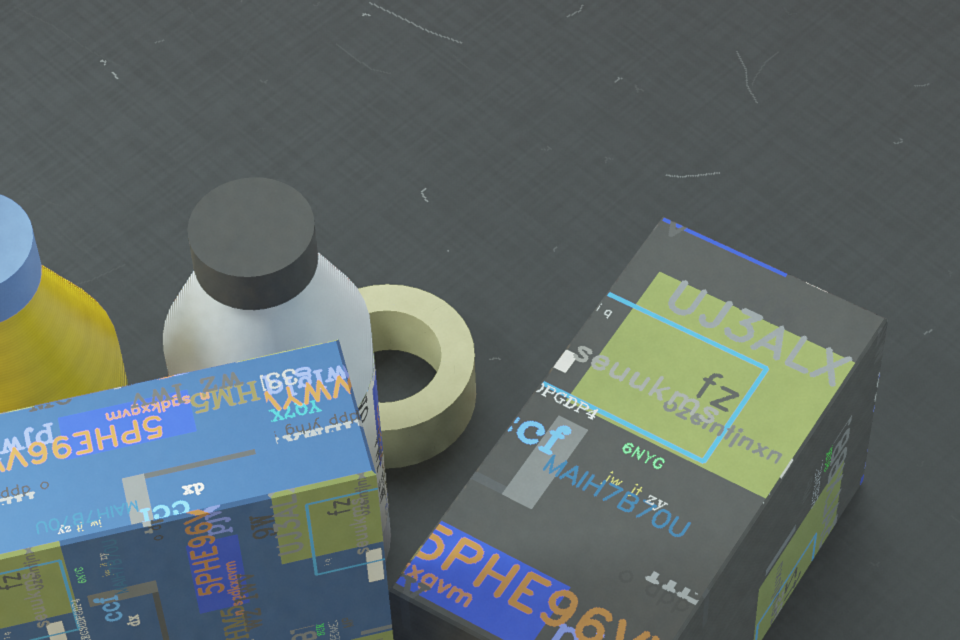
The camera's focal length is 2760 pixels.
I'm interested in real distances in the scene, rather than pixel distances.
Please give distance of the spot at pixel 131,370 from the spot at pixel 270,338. Approximately 14.8 cm
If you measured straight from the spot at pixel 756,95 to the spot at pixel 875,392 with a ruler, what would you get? Approximately 15.2 cm
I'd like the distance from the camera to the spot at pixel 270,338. Approximately 66.1 cm
